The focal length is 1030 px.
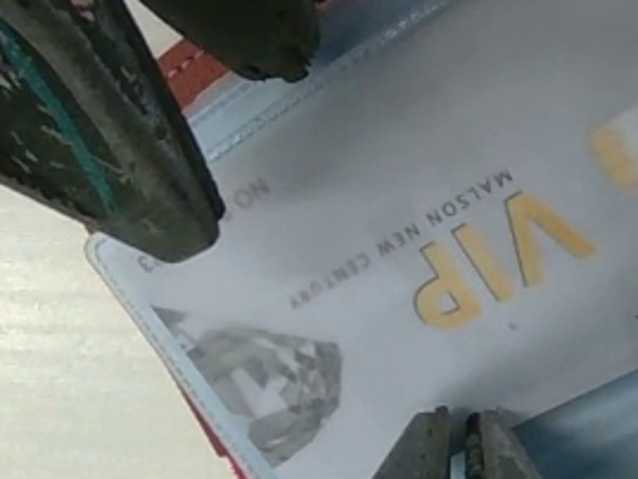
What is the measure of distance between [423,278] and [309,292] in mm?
17

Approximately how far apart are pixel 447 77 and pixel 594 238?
0.093 feet

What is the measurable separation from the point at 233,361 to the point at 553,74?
0.06 metres

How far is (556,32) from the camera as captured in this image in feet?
0.42

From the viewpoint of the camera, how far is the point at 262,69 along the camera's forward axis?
0.14 meters

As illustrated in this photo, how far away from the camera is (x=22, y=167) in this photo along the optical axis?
0.399ft

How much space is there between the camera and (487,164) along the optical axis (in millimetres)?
135

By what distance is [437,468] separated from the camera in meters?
0.12

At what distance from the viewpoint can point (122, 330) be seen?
17.7 centimetres

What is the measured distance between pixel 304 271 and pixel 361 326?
11mm

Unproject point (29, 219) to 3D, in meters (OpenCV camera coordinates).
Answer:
(-0.047, -0.003, 0.181)

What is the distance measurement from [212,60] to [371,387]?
0.05m

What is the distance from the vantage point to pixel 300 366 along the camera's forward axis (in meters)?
0.15

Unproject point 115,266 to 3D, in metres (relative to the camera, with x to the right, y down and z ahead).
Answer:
(-0.030, 0.004, 0.160)

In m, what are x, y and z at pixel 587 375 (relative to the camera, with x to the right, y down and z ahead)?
(0.037, 0.019, 0.136)

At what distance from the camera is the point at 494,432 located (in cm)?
12.9

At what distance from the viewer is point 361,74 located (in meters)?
0.14
